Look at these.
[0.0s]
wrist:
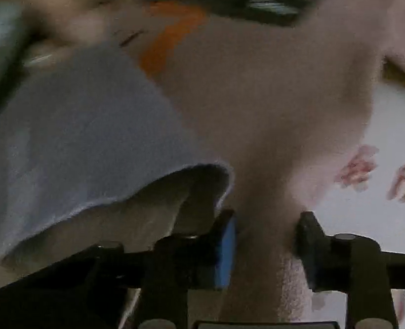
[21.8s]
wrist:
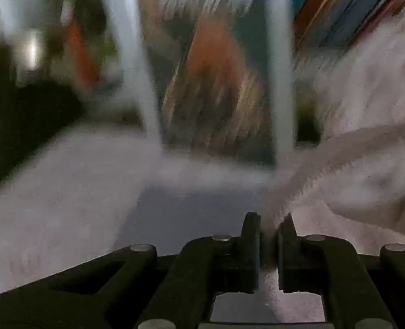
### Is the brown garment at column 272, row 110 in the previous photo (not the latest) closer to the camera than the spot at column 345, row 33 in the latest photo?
Yes.

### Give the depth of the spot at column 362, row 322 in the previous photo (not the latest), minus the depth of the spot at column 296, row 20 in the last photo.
-13.6 inches.

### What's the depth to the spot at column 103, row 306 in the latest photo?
About 2.6 inches.

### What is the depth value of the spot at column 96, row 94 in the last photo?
About 25.1 inches.

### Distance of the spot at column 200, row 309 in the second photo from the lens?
About 2.6 inches.

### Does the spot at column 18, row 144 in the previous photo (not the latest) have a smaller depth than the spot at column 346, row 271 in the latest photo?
No.

